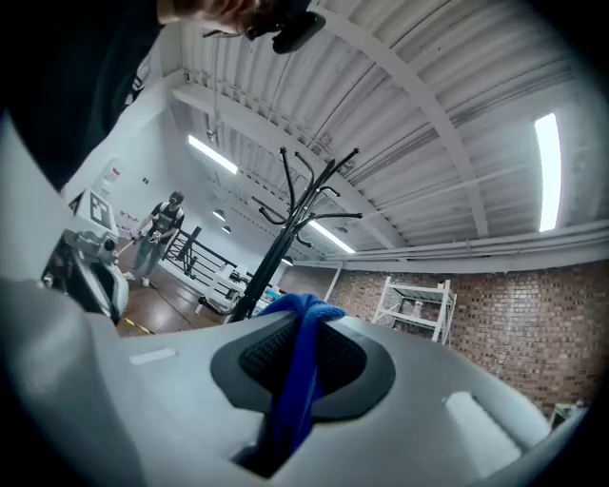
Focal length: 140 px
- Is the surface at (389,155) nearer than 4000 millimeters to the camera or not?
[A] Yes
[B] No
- A
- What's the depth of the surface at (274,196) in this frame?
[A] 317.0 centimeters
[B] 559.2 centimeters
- A
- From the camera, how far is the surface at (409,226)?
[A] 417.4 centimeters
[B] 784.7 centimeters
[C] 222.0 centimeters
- C
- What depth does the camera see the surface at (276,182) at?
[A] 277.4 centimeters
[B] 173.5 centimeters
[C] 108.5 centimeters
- A
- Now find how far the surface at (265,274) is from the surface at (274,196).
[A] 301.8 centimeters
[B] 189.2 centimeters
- A
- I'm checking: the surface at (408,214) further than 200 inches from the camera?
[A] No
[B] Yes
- A
